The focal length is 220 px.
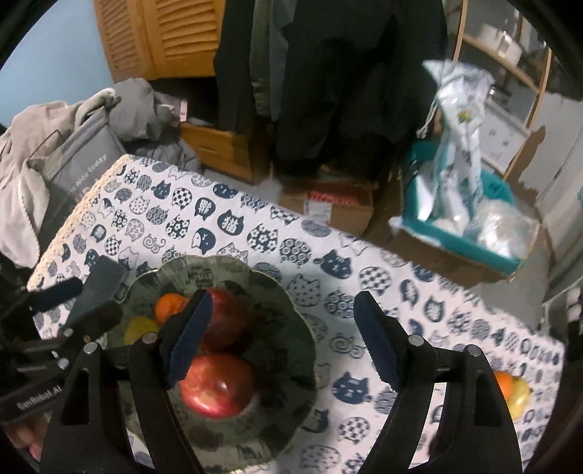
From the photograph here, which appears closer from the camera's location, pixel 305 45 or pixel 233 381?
pixel 233 381

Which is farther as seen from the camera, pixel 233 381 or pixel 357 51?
pixel 357 51

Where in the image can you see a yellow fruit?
(519, 399)

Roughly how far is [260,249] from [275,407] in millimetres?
195

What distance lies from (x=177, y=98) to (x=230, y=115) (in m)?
0.43

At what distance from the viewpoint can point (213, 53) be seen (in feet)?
1.41

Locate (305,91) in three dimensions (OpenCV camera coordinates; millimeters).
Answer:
(41, -252, 333)

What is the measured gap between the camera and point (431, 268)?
40.8 centimetres

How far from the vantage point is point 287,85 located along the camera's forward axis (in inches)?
13.41

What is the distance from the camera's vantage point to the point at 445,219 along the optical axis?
37.9cm

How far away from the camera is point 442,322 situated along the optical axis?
0.22m

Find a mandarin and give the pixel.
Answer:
[504,382]

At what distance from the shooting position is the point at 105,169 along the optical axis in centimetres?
39.7

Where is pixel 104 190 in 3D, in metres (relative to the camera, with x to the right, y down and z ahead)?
(-0.359, -0.093, 0.343)

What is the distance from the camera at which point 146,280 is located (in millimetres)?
276

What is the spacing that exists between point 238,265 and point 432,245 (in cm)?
34.4

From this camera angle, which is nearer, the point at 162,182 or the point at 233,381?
the point at 233,381

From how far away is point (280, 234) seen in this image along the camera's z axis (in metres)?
0.29

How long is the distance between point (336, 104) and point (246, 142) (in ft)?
1.18
